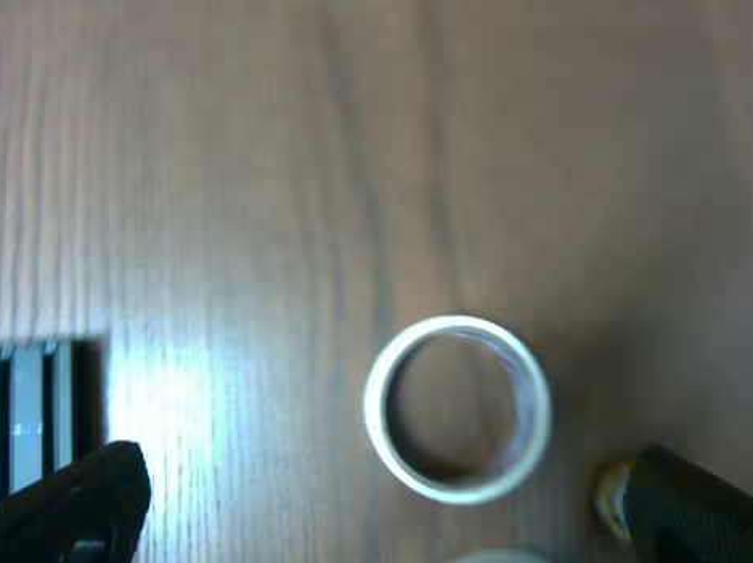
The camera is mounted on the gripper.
Prompt: On which side, left or right, of the fingers is the grey tape roll @ column 469, row 490?
Response: right

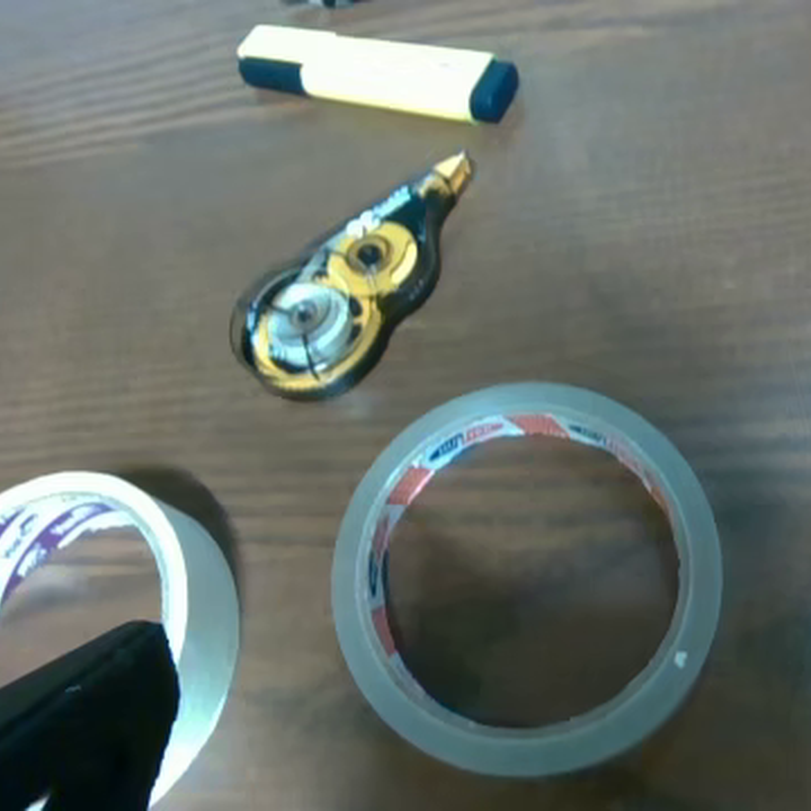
Prompt: On which side, left or right, of the fingers is the white tape roll @ column 70, row 505?
Response: left

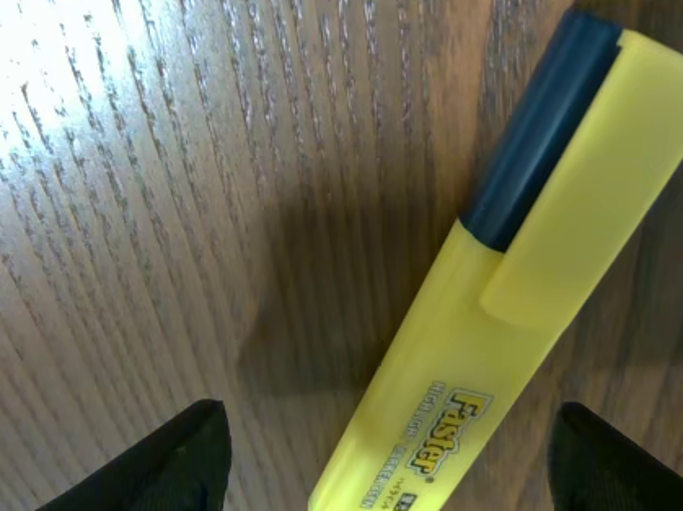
Prompt: On which side, left or right, of the fingers is the yellow highlighter pen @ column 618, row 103?
Response: right

